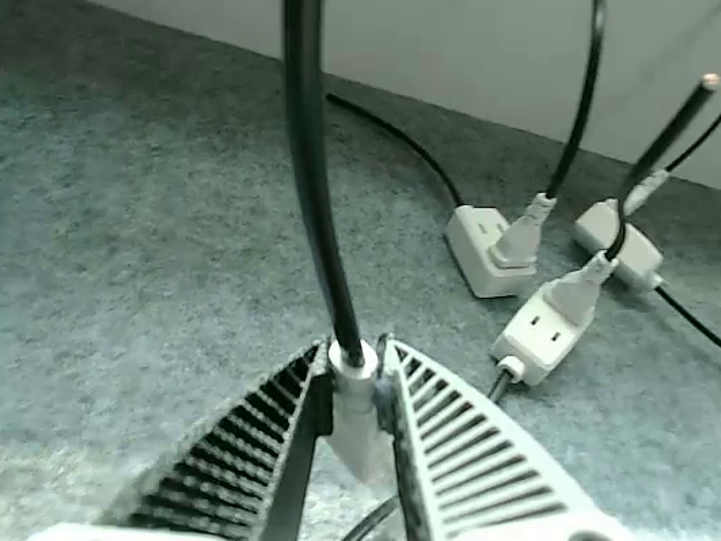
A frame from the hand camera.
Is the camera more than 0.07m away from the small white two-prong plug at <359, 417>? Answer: Yep
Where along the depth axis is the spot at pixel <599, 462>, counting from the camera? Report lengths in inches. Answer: 10.3in
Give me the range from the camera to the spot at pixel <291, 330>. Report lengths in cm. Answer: 26.5cm
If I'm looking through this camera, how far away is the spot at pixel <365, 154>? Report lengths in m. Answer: 0.365m
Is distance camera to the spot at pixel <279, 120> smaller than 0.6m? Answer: Yep
